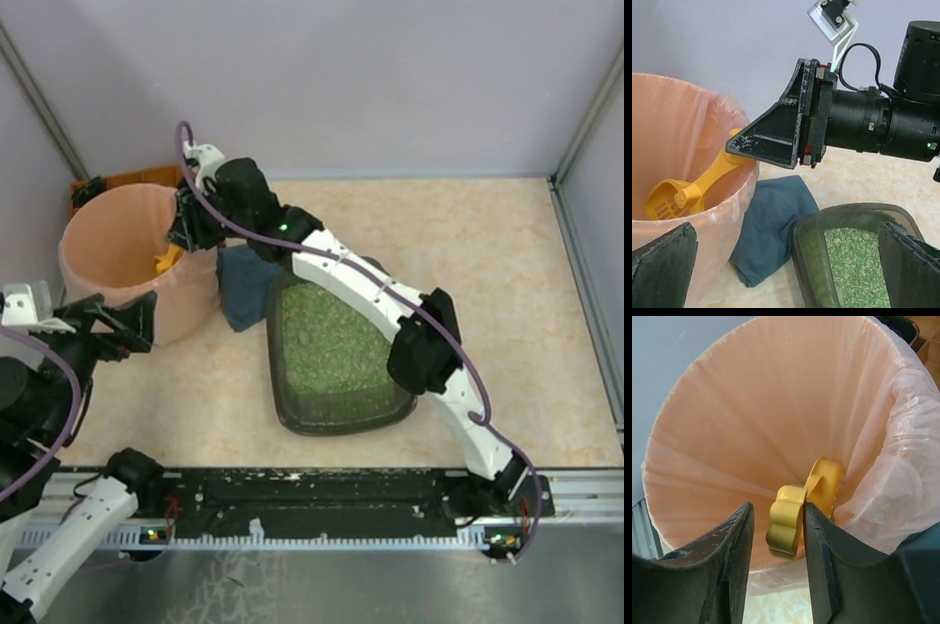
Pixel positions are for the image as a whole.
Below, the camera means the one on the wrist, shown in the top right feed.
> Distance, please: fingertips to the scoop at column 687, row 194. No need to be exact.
25 cm away.
